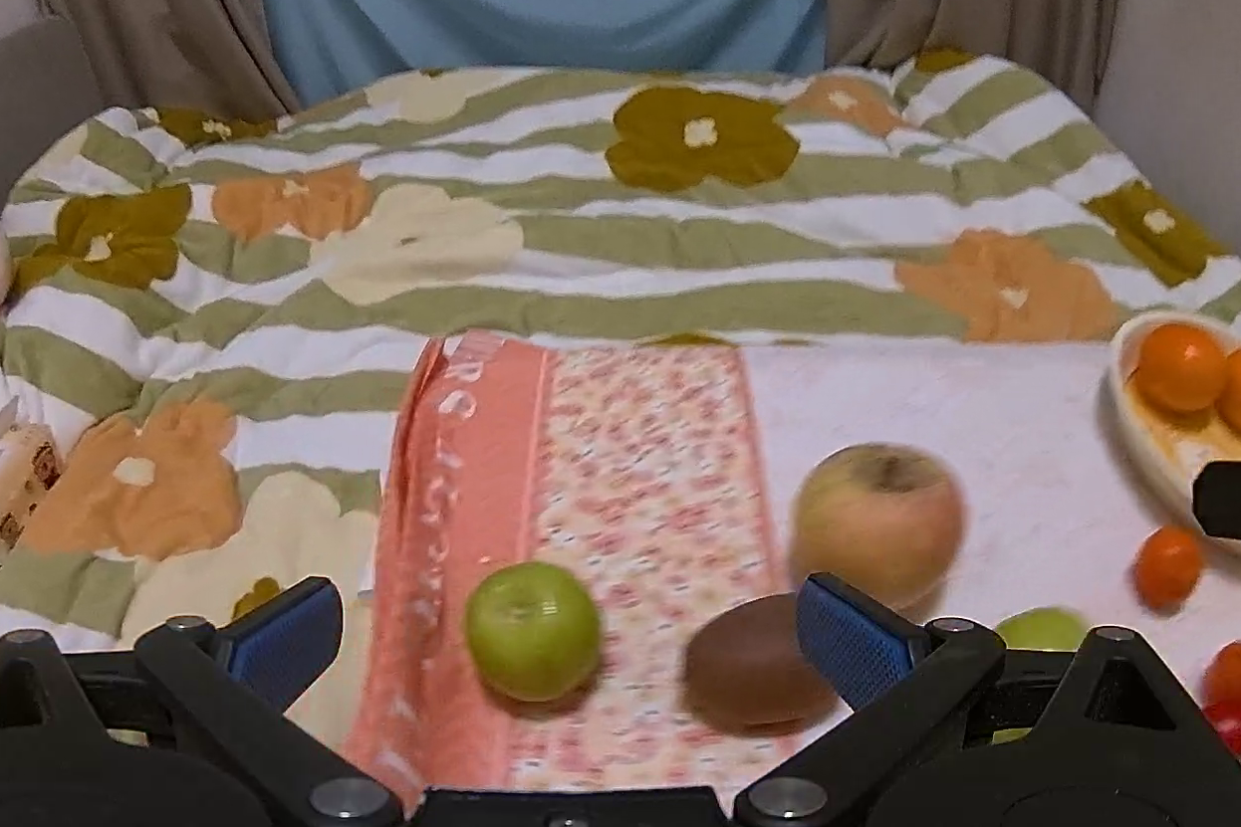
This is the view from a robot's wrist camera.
In the wrist camera's frame, what's the left/right, up/down and forward/back translation from the pink printed cloth at x=617, y=468 to the green apple at x=533, y=629?
[A] right by 36 mm; down by 51 mm; back by 110 mm
[B] left by 36 mm; up by 51 mm; back by 110 mm
[C] right by 36 mm; up by 51 mm; back by 110 mm
[D] left by 36 mm; down by 51 mm; back by 110 mm
[D]
From what you can see, is the green apple too wide to fit between fingers opened to 20 mm?
[A] No
[B] Yes
[B]
